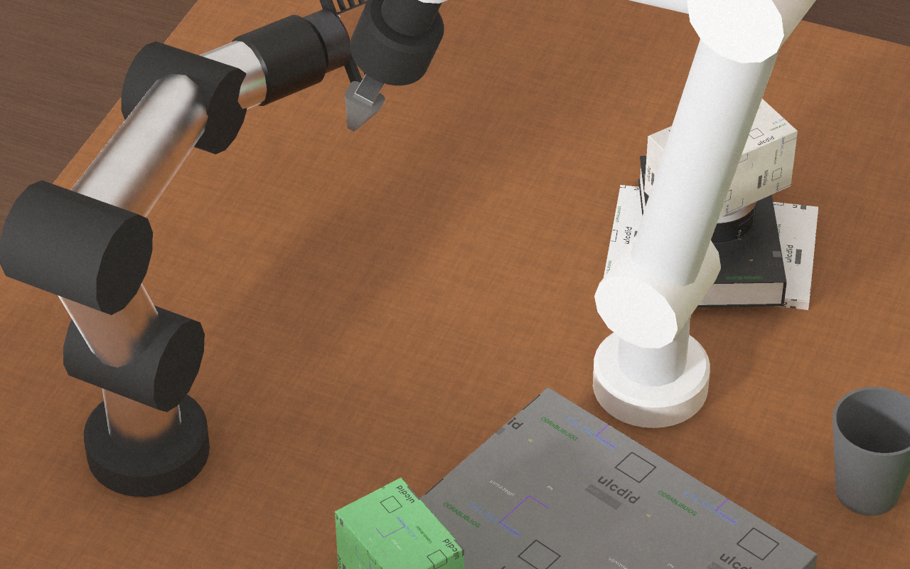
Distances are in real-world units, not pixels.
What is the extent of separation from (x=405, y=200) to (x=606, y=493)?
0.470m

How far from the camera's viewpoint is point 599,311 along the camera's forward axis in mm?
2144

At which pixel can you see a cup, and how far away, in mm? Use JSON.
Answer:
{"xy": [871, 449], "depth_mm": 2155}

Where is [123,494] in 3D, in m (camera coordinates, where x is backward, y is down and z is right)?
(-2.154, 0.185, -0.292)

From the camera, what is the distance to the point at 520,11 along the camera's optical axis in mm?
2642

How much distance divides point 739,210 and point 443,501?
439 mm

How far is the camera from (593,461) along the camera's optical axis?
6.902 feet

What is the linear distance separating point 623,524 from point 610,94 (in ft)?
2.066

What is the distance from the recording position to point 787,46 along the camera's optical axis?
259.7 cm

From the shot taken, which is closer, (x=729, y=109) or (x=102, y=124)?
(x=729, y=109)

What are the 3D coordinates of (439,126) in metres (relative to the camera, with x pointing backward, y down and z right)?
(-2.507, -0.162, -0.016)

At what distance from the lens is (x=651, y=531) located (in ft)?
6.719

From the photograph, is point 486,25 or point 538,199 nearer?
point 538,199

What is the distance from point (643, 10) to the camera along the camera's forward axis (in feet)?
8.668

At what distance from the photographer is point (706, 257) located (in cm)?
213.7

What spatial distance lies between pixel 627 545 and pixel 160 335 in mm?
428

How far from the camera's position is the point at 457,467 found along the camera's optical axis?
2100 mm

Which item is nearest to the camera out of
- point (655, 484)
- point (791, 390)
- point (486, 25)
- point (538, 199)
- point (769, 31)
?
point (769, 31)
